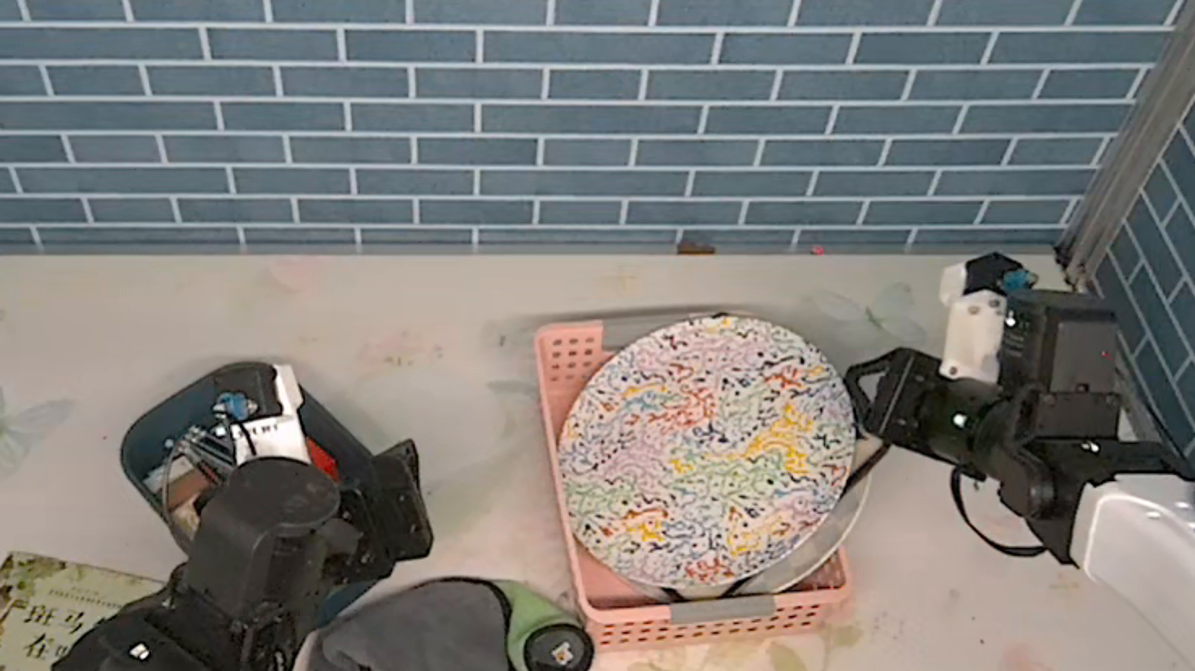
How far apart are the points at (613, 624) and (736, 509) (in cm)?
14.0
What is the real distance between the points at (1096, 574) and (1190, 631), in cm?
8.3
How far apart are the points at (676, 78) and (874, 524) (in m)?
0.445
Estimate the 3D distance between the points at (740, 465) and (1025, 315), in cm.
29.9
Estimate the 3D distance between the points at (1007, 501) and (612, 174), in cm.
59.1
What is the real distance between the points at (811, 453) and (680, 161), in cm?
36.1
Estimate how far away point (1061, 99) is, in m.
1.131
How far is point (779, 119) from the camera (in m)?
1.137
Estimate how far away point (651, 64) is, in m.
1.094
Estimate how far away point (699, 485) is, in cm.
98.0
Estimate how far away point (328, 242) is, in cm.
126.4
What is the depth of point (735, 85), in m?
1.112
